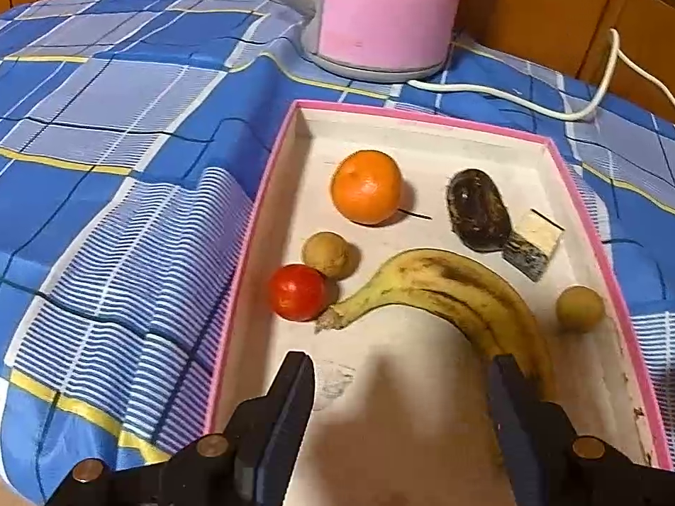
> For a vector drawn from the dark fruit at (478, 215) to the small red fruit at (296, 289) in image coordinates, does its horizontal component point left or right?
Left.
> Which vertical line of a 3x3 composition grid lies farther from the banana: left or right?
Left.
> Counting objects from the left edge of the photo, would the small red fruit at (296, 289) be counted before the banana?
Yes.
